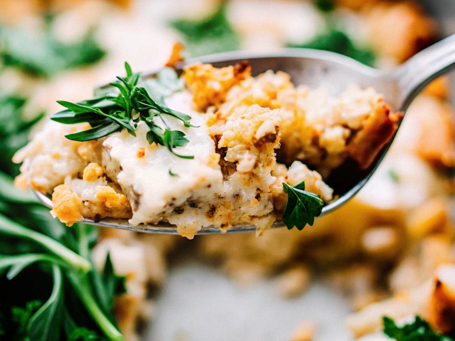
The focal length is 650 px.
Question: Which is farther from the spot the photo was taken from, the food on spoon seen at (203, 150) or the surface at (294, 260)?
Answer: The surface at (294, 260).

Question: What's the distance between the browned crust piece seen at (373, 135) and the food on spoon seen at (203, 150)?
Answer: 42mm.

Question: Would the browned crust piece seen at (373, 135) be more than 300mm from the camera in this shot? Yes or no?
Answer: No.

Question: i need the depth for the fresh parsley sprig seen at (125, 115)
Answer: 135mm.

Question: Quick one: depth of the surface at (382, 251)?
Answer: 187mm.

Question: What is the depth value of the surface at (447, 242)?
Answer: 185mm.

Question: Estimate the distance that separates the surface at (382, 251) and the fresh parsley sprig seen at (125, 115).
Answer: 92mm.

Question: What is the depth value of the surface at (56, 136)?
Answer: 144mm.

